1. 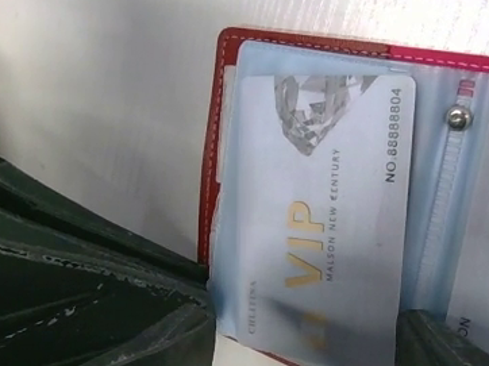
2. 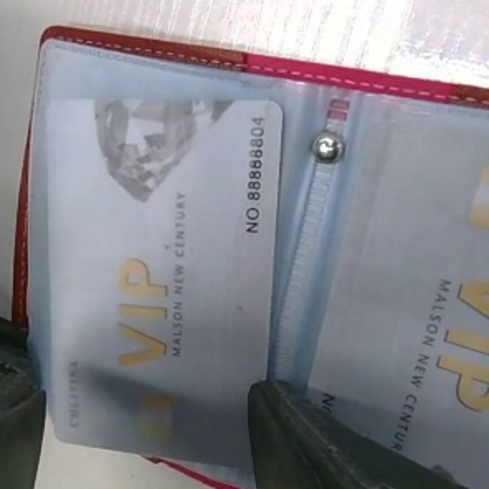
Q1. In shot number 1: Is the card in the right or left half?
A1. right

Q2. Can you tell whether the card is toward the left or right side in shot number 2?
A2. left

